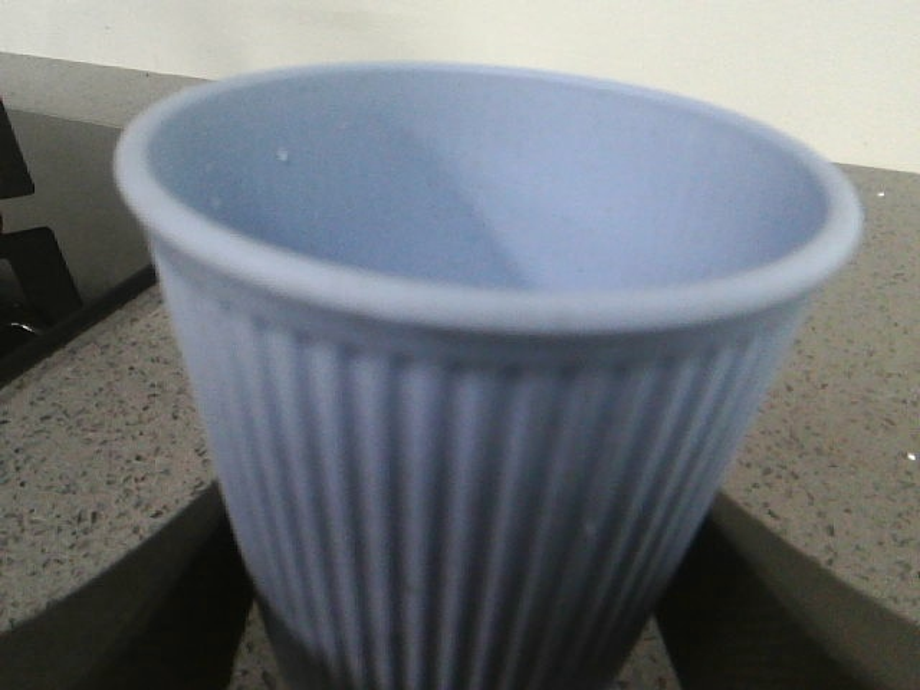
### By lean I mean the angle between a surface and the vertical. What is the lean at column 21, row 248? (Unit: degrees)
89°.

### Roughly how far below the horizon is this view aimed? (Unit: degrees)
38°.

